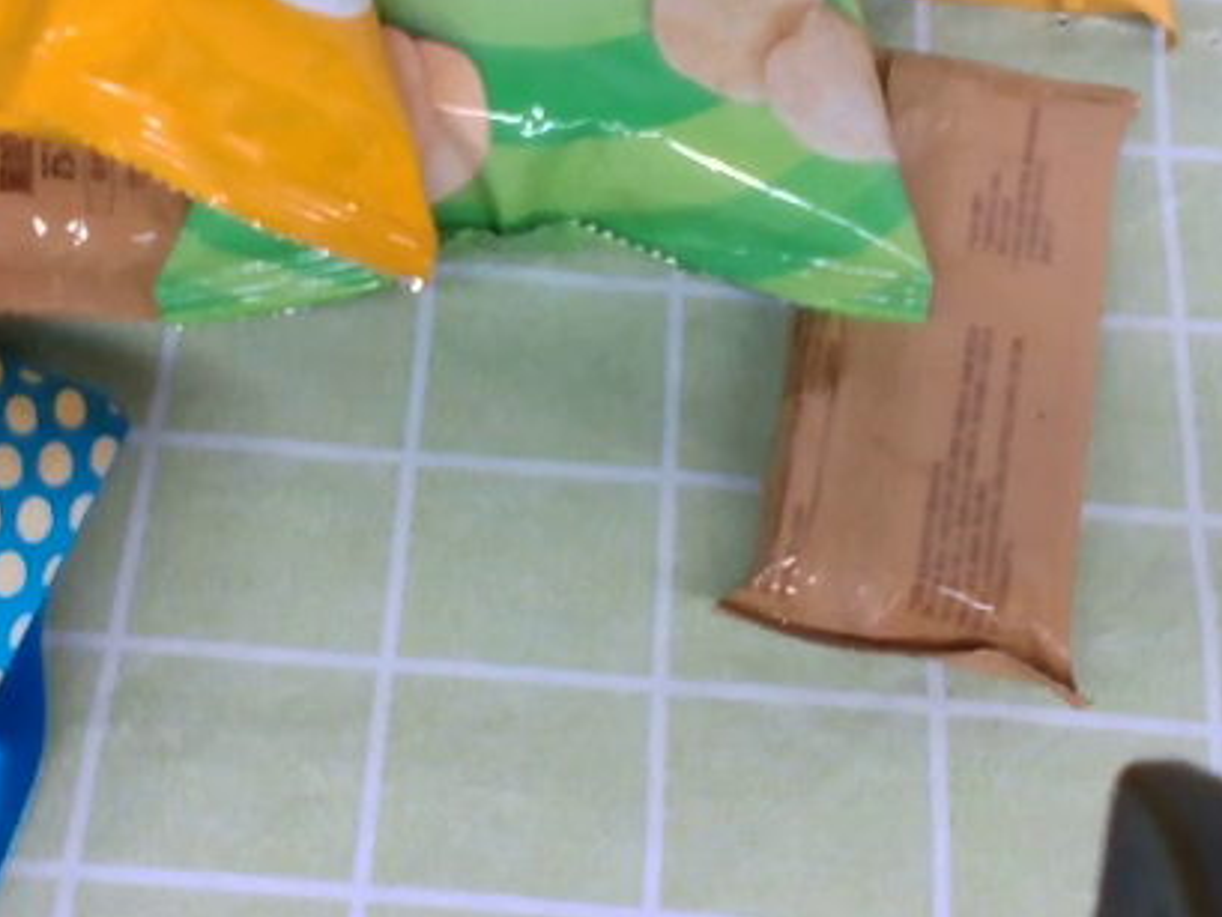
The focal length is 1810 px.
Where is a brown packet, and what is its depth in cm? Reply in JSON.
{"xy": [933, 443], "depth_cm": 32.2}
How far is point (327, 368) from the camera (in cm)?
34.4
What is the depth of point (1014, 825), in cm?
31.0
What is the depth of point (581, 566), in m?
0.328
